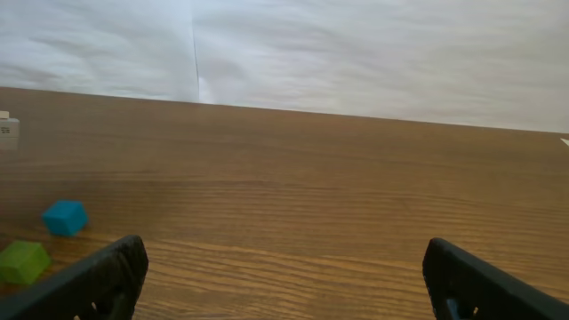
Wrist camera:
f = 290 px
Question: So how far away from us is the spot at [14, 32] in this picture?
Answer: Approx. 60.3 centimeters

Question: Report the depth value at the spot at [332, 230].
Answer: Approx. 34.1 centimeters

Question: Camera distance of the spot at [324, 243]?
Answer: Approx. 32.3 centimeters

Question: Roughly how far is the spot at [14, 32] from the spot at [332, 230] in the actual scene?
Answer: Approx. 75.5 centimeters

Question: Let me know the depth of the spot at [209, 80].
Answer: Approx. 62.0 centimeters

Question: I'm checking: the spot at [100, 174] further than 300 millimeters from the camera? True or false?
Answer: True

